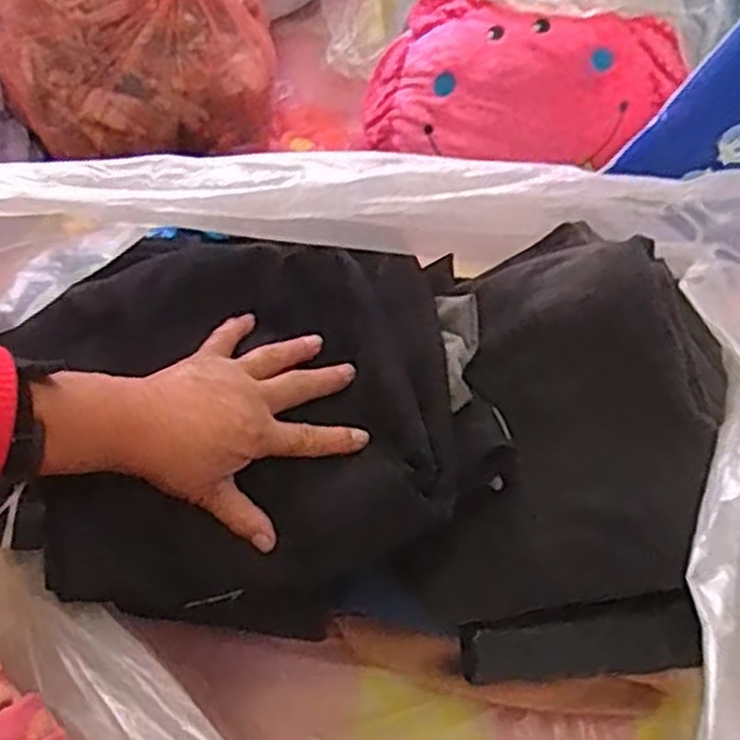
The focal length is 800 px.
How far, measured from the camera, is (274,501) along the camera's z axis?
0.496m

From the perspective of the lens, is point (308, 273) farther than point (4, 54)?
No

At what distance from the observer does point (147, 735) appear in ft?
1.093

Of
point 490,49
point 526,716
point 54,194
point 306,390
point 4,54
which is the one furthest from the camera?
point 490,49

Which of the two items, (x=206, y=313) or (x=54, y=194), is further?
(x=206, y=313)

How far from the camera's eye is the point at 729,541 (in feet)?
1.364

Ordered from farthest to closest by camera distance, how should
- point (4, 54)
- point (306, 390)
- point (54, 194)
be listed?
1. point (4, 54)
2. point (306, 390)
3. point (54, 194)

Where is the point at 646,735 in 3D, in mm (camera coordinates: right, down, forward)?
(210, 285, 637)

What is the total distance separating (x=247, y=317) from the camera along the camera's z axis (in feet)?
1.808

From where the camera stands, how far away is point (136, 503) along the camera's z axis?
466mm

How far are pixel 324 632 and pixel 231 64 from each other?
1.778 feet

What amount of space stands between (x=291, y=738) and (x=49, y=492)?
0.941ft

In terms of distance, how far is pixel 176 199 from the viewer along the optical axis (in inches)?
16.21

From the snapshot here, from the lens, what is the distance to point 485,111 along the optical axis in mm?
826

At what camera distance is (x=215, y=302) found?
0.536 metres

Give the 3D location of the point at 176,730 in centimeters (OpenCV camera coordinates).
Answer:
(-8.7, 16.2, 33.8)

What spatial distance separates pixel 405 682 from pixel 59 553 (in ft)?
1.043

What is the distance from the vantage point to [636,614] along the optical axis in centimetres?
55.5

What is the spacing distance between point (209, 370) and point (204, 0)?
429mm

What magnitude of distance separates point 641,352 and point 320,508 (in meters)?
0.214

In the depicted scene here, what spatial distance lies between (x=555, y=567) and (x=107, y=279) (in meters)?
0.348

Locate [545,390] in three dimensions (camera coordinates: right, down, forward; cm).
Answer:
(10.8, 1.5, 53.0)

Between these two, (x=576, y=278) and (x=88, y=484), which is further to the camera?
(x=576, y=278)
